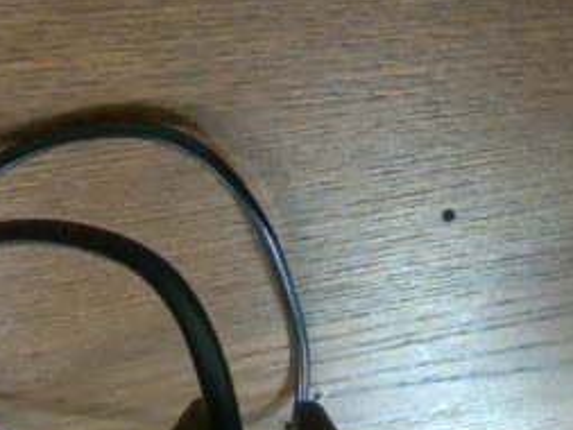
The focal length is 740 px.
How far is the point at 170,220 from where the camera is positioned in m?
0.152

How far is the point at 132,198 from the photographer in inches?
5.77

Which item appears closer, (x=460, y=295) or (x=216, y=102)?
(x=216, y=102)

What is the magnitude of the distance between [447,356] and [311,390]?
38 millimetres

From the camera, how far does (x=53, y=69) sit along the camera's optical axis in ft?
0.416

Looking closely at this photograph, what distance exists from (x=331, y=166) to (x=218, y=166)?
0.97 inches

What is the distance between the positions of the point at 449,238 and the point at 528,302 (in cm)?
3.7

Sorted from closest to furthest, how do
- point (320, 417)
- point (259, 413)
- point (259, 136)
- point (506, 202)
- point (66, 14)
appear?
point (320, 417) → point (66, 14) → point (259, 136) → point (506, 202) → point (259, 413)

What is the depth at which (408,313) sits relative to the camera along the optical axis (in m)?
0.187

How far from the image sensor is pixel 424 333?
0.193 meters

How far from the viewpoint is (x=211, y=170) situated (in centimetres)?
14.6

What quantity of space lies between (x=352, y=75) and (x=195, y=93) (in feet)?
0.100

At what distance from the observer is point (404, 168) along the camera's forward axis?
0.523 feet

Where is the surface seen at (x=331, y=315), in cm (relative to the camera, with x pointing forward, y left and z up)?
(18.1, -1.1, -2.4)

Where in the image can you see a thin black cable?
(204, 345)

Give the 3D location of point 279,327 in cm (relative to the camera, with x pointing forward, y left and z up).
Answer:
(17.9, 0.2, -2.7)

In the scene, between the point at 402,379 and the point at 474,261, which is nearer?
the point at 474,261

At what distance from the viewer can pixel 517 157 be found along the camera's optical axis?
165mm
